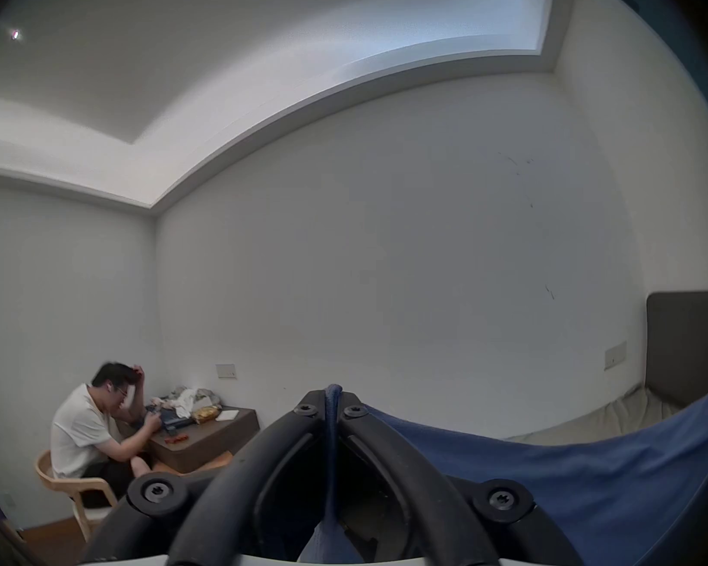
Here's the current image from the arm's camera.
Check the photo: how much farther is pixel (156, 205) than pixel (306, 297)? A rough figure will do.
Approximately 34 centimeters.
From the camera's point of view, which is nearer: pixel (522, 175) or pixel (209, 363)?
Pixel (522, 175).
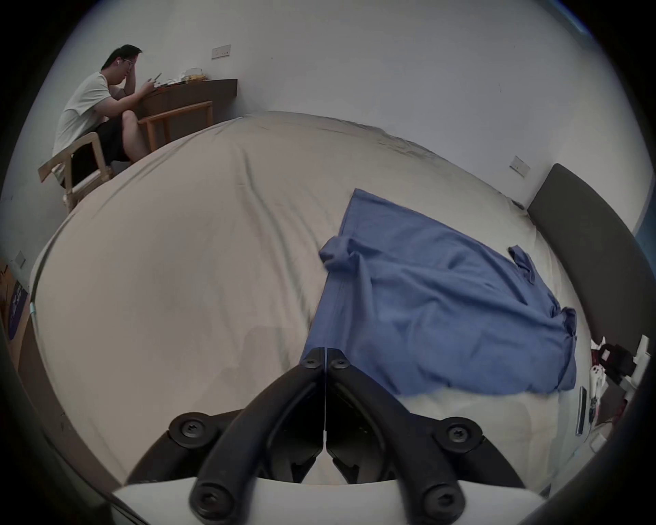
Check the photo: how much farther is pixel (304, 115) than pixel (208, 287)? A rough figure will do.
Approximately 75 centimeters.
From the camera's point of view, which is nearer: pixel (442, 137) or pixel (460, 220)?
Pixel (460, 220).
